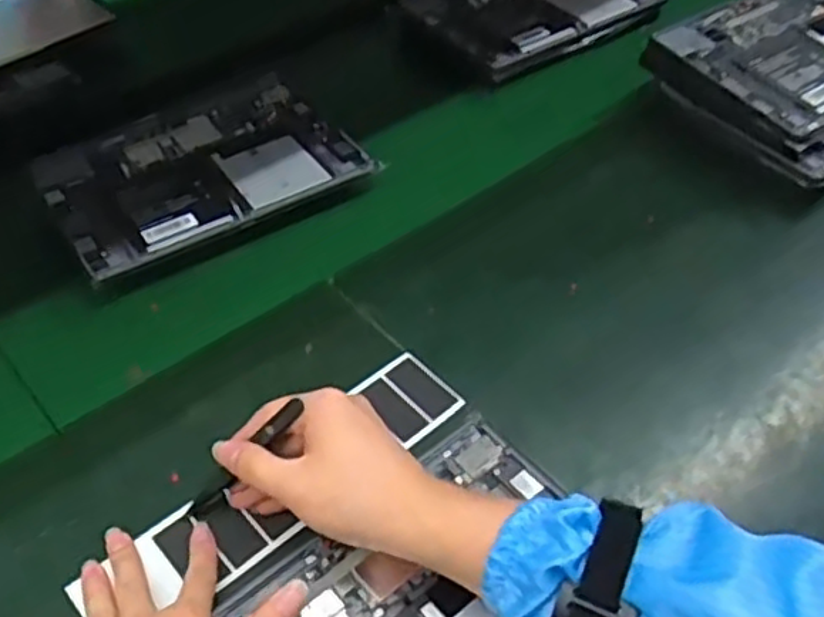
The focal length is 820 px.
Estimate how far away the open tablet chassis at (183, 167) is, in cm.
69.8
